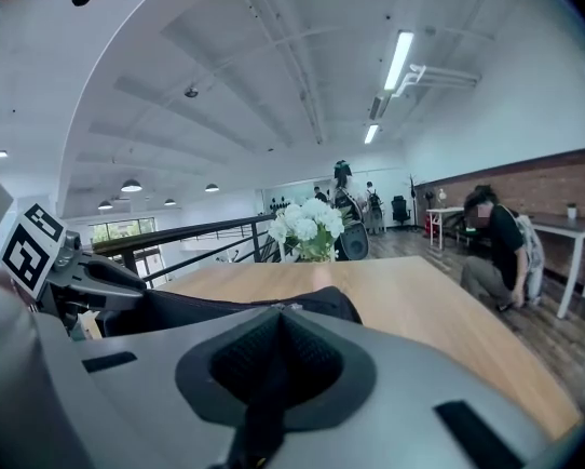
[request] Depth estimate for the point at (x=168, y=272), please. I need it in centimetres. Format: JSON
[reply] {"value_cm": 84.6}
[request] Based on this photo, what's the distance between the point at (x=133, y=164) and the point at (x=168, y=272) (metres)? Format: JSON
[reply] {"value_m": 5.538}
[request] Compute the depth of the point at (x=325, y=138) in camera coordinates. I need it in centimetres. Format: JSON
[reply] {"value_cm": 519.4}
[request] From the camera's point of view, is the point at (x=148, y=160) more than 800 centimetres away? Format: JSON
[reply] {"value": false}
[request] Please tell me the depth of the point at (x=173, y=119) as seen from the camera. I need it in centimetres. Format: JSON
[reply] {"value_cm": 273.9}
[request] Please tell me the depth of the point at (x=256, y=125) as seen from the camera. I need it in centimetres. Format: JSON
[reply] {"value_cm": 399.3}
